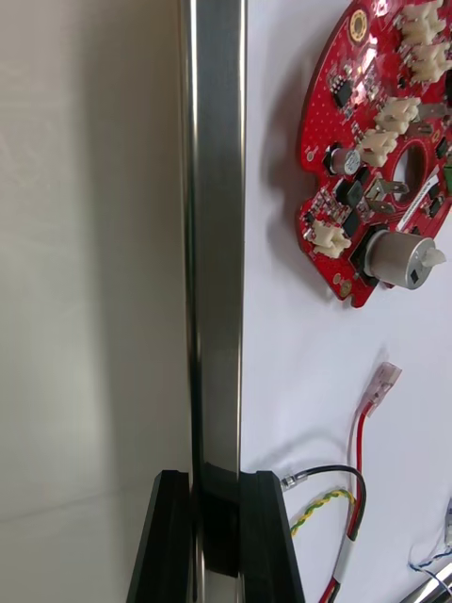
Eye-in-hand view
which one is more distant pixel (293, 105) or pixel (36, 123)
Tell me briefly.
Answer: Comparing pixel (36, 123) and pixel (293, 105), the more distant object is pixel (293, 105).
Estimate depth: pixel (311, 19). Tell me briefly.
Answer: Seen from the camera, pixel (311, 19) lies at a depth of 122 millimeters.
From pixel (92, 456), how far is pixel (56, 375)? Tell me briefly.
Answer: The vector from pixel (92, 456) to pixel (56, 375) has a length of 34 millimeters.
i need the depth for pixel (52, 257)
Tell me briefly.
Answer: The z-distance from the camera to pixel (52, 257) is 110 millimeters.
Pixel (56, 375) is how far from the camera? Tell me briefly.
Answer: The range from the camera to pixel (56, 375) is 119 millimeters.
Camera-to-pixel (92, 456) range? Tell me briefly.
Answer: Relative to the camera, pixel (92, 456) sits at a depth of 131 millimeters.
